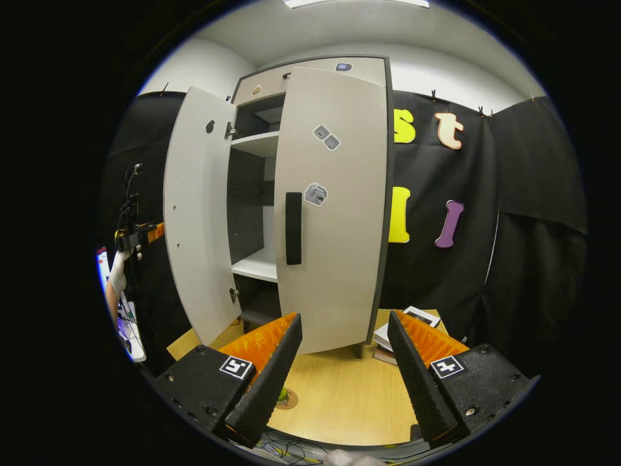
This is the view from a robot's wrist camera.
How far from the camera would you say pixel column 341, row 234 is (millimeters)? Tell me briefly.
Close to 429 millimetres.
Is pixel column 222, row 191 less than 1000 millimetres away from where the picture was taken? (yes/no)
Yes.
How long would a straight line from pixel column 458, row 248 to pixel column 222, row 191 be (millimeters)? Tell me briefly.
Straight line: 1145 millimetres.
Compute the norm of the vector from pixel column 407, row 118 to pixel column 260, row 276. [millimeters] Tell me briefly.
Around 1120 millimetres.
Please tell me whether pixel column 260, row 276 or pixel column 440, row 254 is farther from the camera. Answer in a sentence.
The more distant is pixel column 440, row 254.
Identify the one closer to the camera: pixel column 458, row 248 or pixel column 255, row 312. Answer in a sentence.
Pixel column 255, row 312 is closer.
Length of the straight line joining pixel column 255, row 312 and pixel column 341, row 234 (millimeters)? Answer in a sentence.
I get 515 millimetres.
